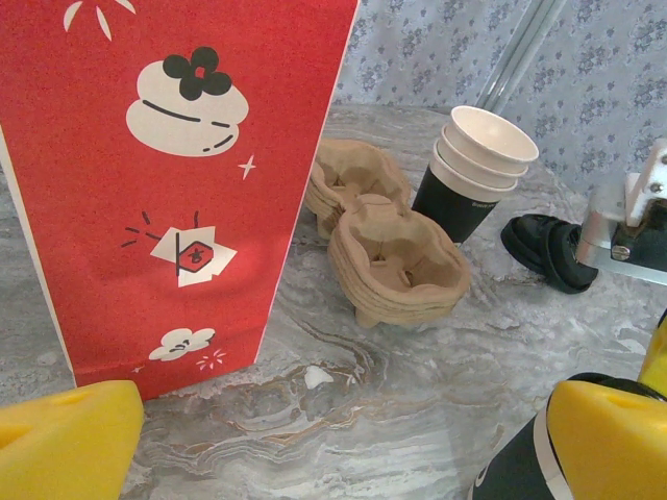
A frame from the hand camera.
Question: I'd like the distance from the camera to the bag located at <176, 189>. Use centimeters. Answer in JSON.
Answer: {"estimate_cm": 16.1}

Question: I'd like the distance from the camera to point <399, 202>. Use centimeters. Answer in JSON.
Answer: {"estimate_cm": 39.1}

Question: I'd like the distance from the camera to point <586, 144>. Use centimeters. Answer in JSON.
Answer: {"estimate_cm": 73.7}

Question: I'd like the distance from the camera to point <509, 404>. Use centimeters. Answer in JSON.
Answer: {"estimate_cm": 34.0}

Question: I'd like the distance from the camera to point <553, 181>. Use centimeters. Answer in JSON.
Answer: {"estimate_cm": 68.9}

